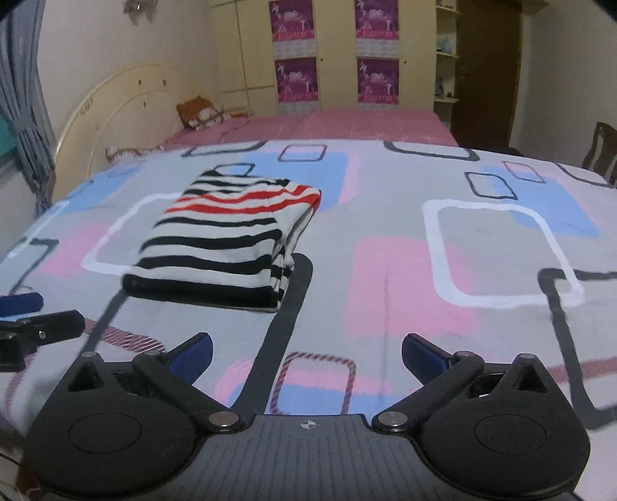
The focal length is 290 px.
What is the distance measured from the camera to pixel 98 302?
33.2 centimetres

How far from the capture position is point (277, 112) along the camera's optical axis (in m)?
2.607

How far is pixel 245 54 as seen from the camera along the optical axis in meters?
2.195

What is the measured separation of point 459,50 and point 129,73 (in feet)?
10.351

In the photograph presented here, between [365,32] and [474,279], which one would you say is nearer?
[474,279]

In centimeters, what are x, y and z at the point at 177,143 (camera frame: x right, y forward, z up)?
(-90.3, 167.1, 83.6)

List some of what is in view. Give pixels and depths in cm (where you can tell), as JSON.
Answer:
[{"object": "grey curtain", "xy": [23, 96]}, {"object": "garment", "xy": [228, 239], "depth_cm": 34.7}]

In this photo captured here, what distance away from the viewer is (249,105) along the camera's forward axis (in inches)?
101.28

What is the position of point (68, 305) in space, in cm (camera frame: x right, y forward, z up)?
(-37.9, 32.7, -6.1)

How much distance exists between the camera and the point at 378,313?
300mm

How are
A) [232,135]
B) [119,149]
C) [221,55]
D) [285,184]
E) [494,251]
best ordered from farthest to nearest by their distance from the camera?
[221,55] → [232,135] → [119,149] → [285,184] → [494,251]

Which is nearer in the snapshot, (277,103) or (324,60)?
(324,60)

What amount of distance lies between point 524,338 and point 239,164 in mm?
655

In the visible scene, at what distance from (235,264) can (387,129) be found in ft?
5.286

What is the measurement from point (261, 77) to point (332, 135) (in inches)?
60.89

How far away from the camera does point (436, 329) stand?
0.275 m

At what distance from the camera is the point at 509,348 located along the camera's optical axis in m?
0.242

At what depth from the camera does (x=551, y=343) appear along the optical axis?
0.234 meters
